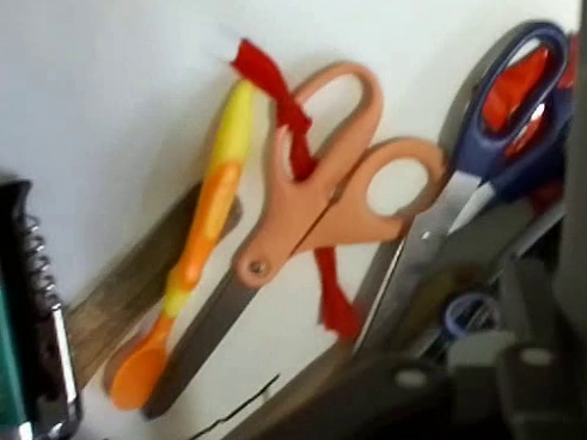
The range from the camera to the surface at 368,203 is 0.40 m.
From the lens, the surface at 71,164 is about 0.42 m away.
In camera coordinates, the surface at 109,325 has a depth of 0.43 m.
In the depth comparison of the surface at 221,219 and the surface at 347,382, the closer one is the surface at 347,382.
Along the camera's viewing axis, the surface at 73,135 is 0.41 m out.
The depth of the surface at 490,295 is 0.36 m.
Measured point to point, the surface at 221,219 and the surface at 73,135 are 0.08 m apart.
